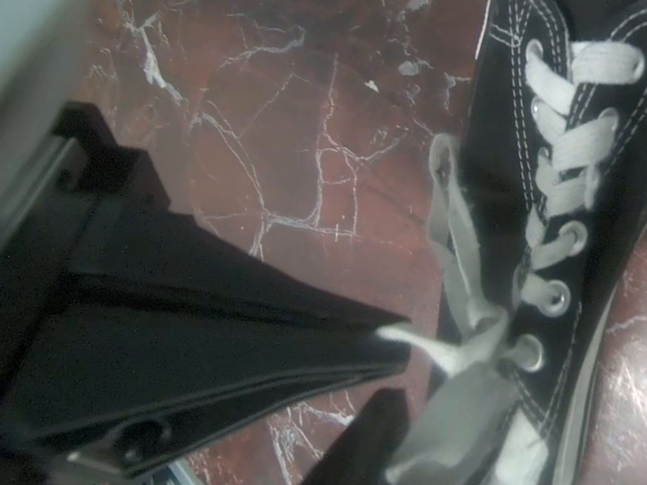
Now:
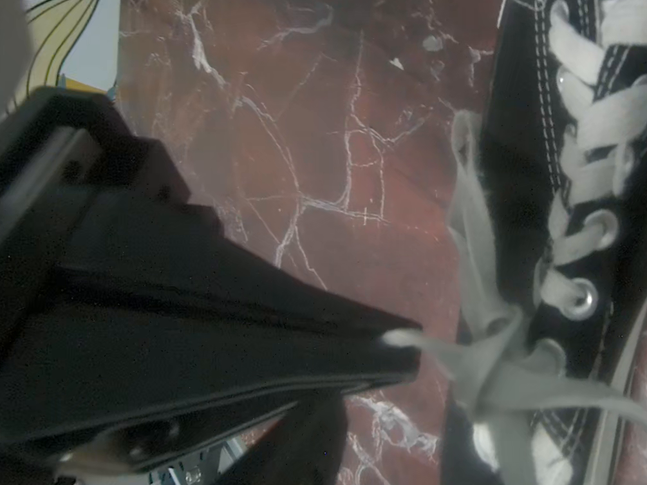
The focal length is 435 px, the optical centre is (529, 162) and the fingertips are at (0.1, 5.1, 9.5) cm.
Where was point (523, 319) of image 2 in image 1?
[507, 317]
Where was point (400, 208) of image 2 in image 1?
[373, 224]
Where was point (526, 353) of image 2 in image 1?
[509, 348]
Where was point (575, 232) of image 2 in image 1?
[551, 241]
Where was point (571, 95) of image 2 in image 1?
[546, 123]
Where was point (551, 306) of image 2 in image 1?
[530, 305]
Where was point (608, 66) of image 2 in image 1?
[578, 100]
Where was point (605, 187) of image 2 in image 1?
[577, 202]
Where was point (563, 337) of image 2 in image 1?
[541, 332]
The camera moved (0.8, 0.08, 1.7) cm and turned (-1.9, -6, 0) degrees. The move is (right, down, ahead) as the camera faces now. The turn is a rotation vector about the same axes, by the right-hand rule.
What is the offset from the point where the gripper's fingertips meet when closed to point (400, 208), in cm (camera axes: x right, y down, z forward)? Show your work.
In image 1: (373, 224)
Lens distortion: small
Corrected for the turn = (373, 224) rotated by (1.9, 6, 0) degrees = (423, 208)
Disparity in x = 423 − 400 = 23 px
Pixels from centre = 423 − 529 = -106 px
Depth = (focal length × move right − pixels from centre × move ahead) / disparity = (435 × 0.8 − (-106) × 1.7) / 23 = (348 − (-180.2)) / 23 = 528.2 / 23 = 23.0 cm
Right of the camera = (x − centre x) × depth / focal length = (400 − 529) × 23.0 / 435 = -6.8 cm
Down from the camera = (y − centre y) × depth / focal length = (208 − 162) × 23.0 / 435 = 2.4 cm
Offset = (right, down, depth) − fingertips = (-6.8, 2.4, 23.0) − (0.1, 5.1, 9.5) = (-6.9, -2.7, 13.5) cm
Between the fingers? no
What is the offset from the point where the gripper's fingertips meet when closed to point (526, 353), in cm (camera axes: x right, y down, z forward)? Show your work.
In image 1: (509, 348)
Lens distortion: small
Corrected for the turn = (509, 348) rotated by (1.9, 6, 0) degrees = (555, 331)
Disparity in x = 555 − 526 = 29 px
Pixels from centre = 555 − 529 = 26 px
Depth = (focal length × move right − pixels from centre × move ahead) / disparity = (435 × 0.8 − 26 × 1.7) / 29 = (348 − 44.2) / 29 = 303.8 / 29 = 10.5 cm
Right of the camera ≈ -0.1 cm
Down from the camera ≈ 4.3 cm
Offset = (right, down, depth) − fingertips = (-0.1, 4.3, 10.5) − (0.1, 5.1, 9.5) = (-0.2, -0.8, 1.0) cm
Between the fingers? maybe
